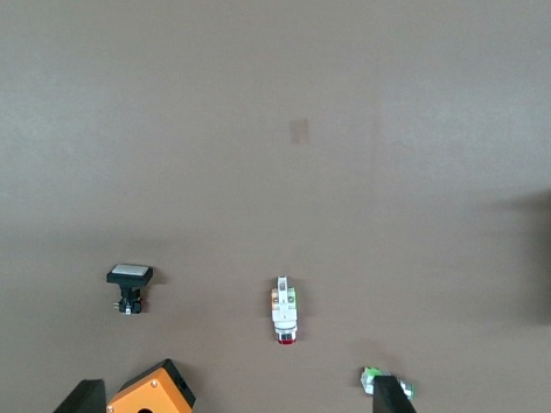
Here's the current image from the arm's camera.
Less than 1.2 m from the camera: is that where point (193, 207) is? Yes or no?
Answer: yes
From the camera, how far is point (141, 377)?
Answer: Looks like 0.581 m.
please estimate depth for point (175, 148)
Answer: It's 0.574 m away.
